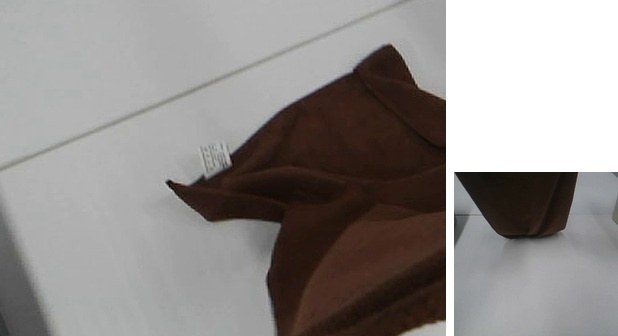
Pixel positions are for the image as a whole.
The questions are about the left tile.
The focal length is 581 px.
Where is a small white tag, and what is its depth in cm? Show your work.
Position in the image: (213, 159)
Edges: (201, 163), (230, 158)
Size in pixels = sqrt((230 - 201)**2 + (163 - 158)**2) = 29 px
Real size ~ 2.6 cm
Distance = focal length * real size / size in pixels = 581 * 2.6 / 29 = 52.1 cm
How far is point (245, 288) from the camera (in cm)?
50.0
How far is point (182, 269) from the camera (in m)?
0.506
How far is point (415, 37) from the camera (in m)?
0.573
